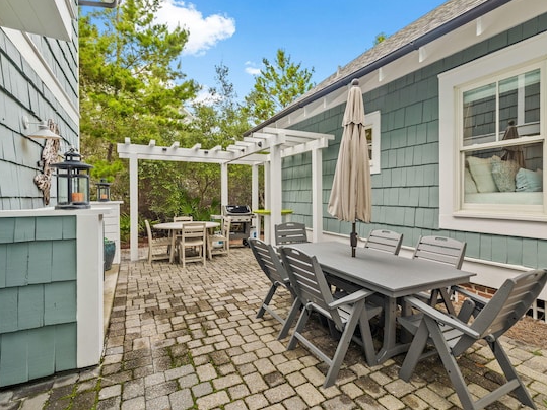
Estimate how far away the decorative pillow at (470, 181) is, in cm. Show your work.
Endpoints: (467, 167), (468, 194)
True size ≈ 35.8 cm
Size in the image = √((468 - 467)² + (194 - 167)²) = 27 px
Focal length ≈ 290 px
Distance = focal length × true size / size in the image = 290 × 35.8 / 27 = 384.5 cm
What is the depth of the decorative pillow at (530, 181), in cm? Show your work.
Endpoints: (515, 180), (542, 180)
True size ≈ 31.4 cm
Size in the image = 542 - 515 = 27 px
Distance = focal length × true size / size in the image = 290 × 31.4 / 27 = 337.3 cm
